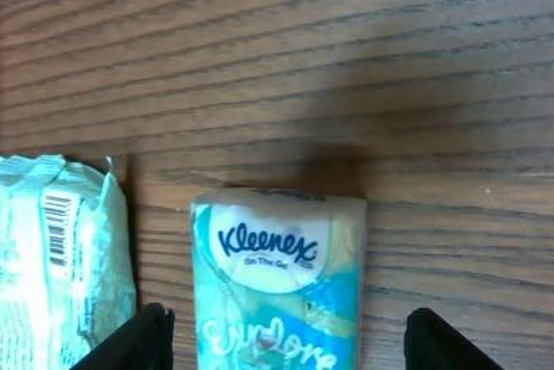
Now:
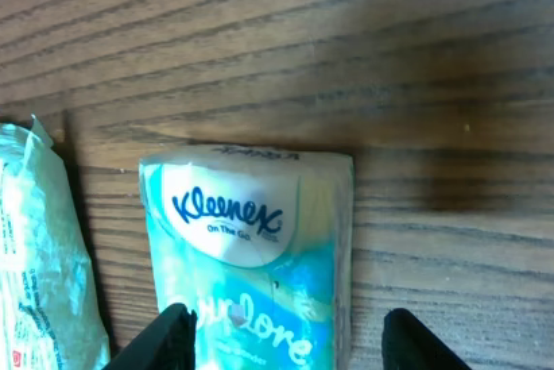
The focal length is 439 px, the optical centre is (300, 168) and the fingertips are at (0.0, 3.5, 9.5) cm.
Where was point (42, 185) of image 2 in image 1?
[111, 220]
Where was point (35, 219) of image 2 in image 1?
[102, 250]
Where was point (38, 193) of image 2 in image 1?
[108, 227]
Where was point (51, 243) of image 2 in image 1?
[111, 273]
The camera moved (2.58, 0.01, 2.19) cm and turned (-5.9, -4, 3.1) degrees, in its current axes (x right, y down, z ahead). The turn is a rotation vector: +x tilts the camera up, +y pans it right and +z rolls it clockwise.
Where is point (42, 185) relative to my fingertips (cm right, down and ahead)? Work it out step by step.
Match in image 1: (111, 220)
Lens distortion: small
Without the rotation = (111, 220) rotated by (5.9, 4, -3.1) degrees = (149, 183)
Disparity in x = 149 - 42 = 107 px
Pixels from centre = 149 - 300 = -151 px
Depth = (focal length * move right - pixels from centre * move ahead) / disparity = (439 * 2.58 - (-151) * 2.19) / 107 = (1132.62 - (-330.69)) / 107 = 1463.31 / 107 = 13.7 cm
Right of the camera = (x - centre x) * depth / focal length = (42 - 300) * 13.7 / 439 = -8.1 cm
Down from the camera = (y - centre y) * depth / focal length = (185 - 168) * 13.7 / 439 = 0.5 cm
From the fingertips = (right, down, depth) - fingertips = (-8.1, 0.5, 13.7) - (0.0, 3.5, 9.5) = (-8.1, -3.0, 4.2) cm
Is that point where the fingertips would close? no
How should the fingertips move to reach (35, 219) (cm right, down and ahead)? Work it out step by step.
Match in image 1: (102, 250)
Lens distortion: small
Without the rotation = (102, 250) rotated by (5.9, 4, -3.1) degrees = (144, 212)
Disparity in x = 144 - 35 = 109 px
Pixels from centre = 144 - 300 = -156 px
Depth = (focal length * move right - pixels from centre * move ahead) / disparity = (439 * 2.58 - (-156) * 2.19) / 109 = (1132.62 - (-341.64)) / 109 = 1474.26 / 109 = 13.5 cm
Right of the camera = (x - centre x) * depth / focal length = (35 - 300) * 13.5 / 439 = -8.1 cm
Down from the camera = (y - centre y) * depth / focal length = (219 - 168) * 13.5 / 439 = 1.6 cm
From the fingertips = (right, down, depth) - fingertips = (-8.1, 1.6, 13.5) - (0.0, 3.5, 9.5) = (-8.1, -1.9, 4.0) cm
Is that point where the fingertips would close? no
